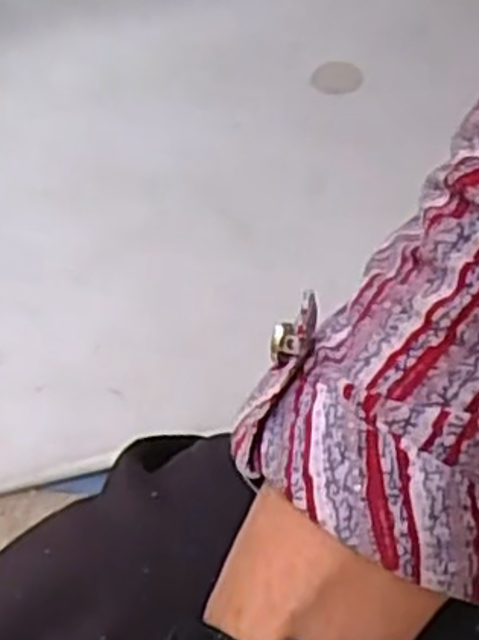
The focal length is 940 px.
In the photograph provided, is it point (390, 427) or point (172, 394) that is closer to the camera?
point (390, 427)

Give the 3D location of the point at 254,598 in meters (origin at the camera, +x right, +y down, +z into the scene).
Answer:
(0.003, 0.070, 0.236)

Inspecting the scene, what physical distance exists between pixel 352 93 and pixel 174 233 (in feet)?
0.871

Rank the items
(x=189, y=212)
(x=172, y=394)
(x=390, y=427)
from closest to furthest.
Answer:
1. (x=390, y=427)
2. (x=172, y=394)
3. (x=189, y=212)

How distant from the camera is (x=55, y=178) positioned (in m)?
0.910

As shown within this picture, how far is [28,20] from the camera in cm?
107.1

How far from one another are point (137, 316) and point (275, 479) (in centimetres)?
57.8

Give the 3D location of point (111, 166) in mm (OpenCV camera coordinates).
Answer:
(-128, -152, 924)

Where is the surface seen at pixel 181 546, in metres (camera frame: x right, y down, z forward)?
(-0.018, 0.070, 0.289)

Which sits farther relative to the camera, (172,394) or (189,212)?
(189,212)

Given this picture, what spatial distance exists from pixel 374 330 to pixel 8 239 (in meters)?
0.663

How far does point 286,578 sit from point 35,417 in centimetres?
55.6

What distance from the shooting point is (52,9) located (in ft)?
3.562

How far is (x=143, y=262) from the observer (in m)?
0.856

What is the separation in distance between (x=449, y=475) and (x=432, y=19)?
3.451ft

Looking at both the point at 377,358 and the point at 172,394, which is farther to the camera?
the point at 172,394

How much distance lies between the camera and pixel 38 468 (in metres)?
0.734

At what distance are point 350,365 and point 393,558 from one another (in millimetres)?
52

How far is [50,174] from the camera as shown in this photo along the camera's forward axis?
911mm

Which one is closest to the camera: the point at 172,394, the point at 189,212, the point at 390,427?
the point at 390,427

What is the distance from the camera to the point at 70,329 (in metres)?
0.810

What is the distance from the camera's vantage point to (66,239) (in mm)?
865

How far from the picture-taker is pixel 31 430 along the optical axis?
75.4 centimetres
